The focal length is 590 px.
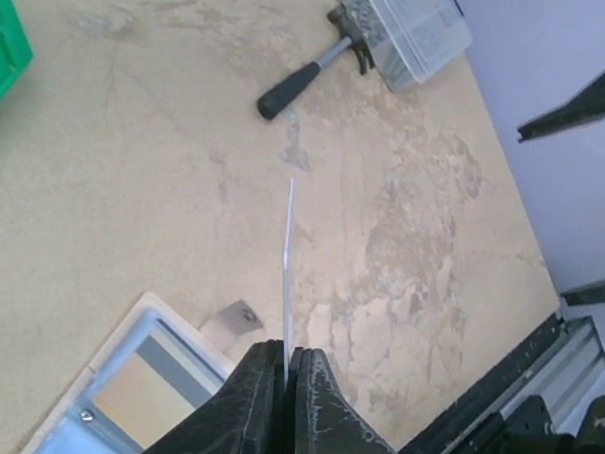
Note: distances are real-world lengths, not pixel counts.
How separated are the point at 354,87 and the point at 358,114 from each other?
0.092ft

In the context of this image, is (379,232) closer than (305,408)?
No

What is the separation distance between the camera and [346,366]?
0.445 m

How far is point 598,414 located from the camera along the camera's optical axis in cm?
46.6

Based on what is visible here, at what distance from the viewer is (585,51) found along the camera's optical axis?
684mm

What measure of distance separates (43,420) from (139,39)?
0.820 ft

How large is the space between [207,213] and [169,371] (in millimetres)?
115

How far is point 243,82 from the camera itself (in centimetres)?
45.9

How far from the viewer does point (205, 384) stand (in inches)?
13.54

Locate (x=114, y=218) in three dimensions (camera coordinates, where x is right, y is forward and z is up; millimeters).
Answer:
(-111, 355, 5)

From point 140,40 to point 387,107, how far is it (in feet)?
0.849

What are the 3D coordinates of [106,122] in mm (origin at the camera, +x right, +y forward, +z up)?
(-120, 370, 64)

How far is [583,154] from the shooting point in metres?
0.707

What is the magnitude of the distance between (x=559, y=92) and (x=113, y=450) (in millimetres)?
640

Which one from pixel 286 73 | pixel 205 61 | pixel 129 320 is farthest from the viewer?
pixel 286 73

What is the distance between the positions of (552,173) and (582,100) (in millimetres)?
504

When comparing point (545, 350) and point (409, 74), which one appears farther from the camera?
point (545, 350)

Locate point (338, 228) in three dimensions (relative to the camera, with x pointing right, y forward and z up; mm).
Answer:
(29, 484, -2)

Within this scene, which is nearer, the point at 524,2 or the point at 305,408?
the point at 305,408

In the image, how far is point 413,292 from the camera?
20.76 inches

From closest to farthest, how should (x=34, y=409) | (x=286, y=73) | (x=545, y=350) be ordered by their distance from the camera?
(x=34, y=409) < (x=286, y=73) < (x=545, y=350)

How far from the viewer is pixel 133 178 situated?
372mm

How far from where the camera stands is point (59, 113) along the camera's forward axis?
352mm
